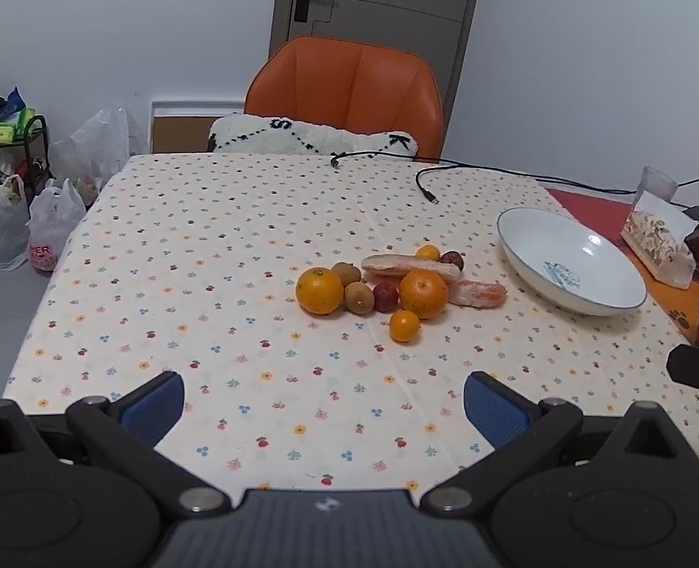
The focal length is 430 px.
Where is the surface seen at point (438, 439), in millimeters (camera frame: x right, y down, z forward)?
(62, 107, 275)

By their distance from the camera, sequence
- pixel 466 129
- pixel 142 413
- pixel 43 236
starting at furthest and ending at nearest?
1. pixel 466 129
2. pixel 43 236
3. pixel 142 413

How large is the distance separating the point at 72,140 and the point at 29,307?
66.2 cm

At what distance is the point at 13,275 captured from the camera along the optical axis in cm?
134.1

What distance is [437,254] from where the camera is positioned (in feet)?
1.43

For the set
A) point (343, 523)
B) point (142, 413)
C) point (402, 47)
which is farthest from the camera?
point (402, 47)

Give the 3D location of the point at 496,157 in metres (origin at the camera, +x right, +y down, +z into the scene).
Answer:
(0.607, -0.516, 1.617)

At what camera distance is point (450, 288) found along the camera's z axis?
39.3 cm

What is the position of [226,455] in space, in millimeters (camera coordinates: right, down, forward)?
(-74, 105, 237)

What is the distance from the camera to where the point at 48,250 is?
4.201 ft

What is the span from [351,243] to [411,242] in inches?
2.87

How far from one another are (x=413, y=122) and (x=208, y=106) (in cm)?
108.5

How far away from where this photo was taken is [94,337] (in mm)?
285

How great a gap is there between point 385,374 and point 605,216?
63.2 cm

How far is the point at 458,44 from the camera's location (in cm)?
172.2

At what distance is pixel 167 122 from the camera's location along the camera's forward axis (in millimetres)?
1549

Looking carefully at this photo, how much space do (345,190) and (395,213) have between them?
81 millimetres

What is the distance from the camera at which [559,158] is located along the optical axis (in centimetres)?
127.5

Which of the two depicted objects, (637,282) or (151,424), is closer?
(151,424)

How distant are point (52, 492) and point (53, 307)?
1.050 feet

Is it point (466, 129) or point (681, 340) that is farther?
point (466, 129)

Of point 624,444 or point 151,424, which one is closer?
point 624,444

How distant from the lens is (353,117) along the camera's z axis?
101.7 centimetres
